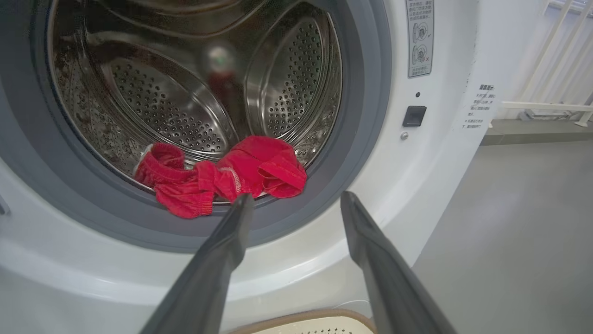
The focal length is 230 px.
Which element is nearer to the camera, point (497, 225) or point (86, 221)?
point (86, 221)

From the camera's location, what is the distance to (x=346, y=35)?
19.3 centimetres

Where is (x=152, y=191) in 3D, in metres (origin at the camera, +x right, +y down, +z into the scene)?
(-0.185, 0.036, 0.289)

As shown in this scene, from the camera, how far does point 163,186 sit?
284 mm

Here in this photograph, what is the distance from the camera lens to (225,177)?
0.306 m

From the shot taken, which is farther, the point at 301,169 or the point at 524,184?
the point at 524,184

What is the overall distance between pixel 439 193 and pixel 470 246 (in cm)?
56.7

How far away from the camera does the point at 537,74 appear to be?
122.1cm

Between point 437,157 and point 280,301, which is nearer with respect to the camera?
point 437,157

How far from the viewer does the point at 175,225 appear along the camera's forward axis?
27.0 cm

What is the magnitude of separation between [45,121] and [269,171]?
220 millimetres

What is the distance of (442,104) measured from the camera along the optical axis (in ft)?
0.743

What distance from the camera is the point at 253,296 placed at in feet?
1.028

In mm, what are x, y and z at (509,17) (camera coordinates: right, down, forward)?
(184, -126, 179)

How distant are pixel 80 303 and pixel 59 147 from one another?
0.581ft

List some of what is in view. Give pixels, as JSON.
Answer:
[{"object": "perforated steel drum", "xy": [176, 107]}]

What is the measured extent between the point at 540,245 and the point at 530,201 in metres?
0.263

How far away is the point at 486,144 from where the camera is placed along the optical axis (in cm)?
122.9
